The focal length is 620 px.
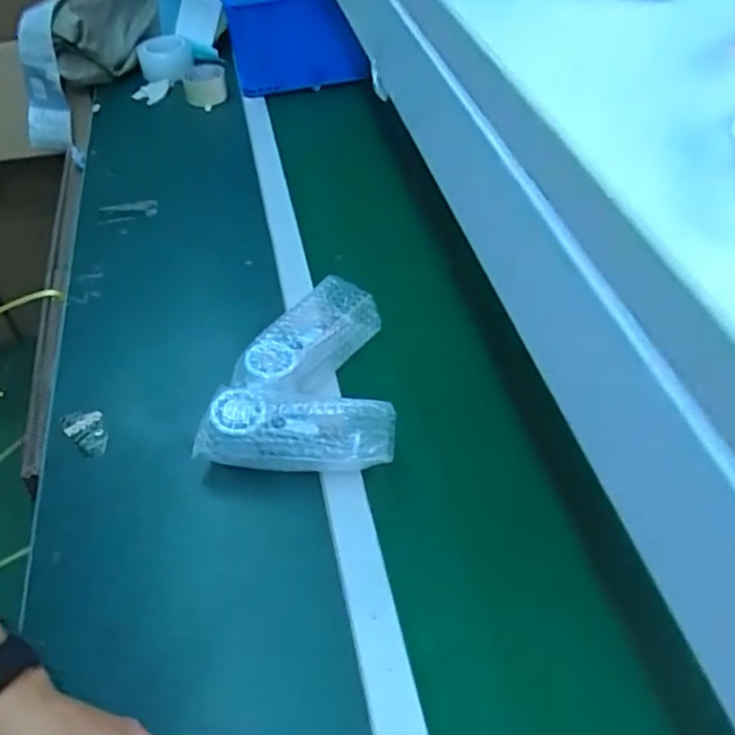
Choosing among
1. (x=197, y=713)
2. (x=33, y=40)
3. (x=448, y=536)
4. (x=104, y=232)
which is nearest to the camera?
(x=197, y=713)

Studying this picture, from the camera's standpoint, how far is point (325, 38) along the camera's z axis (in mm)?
1114

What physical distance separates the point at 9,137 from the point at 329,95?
67.1 centimetres

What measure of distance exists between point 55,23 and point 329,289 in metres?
0.821

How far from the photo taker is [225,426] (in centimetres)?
59.8

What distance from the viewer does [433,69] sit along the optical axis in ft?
0.774

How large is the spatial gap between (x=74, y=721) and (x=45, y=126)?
3.947ft

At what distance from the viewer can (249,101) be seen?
44.64 inches

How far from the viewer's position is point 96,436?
0.666 metres

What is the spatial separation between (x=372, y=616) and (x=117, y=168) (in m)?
0.879

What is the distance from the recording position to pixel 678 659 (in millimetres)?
516

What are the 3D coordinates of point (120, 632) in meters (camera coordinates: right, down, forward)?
(-0.243, 0.260, 0.565)

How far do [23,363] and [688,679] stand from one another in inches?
64.04

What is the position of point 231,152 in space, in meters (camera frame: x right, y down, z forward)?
(-0.244, -0.375, 1.087)

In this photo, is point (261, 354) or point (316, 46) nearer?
point (261, 354)

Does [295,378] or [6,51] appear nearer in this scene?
[295,378]

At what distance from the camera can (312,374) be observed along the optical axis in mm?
699

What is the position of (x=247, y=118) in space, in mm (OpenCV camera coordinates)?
(-225, -450, 1131)

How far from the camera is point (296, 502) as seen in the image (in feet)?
2.093

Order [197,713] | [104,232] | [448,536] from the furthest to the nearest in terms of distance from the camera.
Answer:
1. [104,232]
2. [448,536]
3. [197,713]

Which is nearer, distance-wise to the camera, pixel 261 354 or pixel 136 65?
pixel 261 354

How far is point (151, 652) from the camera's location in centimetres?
55.7

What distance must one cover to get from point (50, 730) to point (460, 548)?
1.279 feet
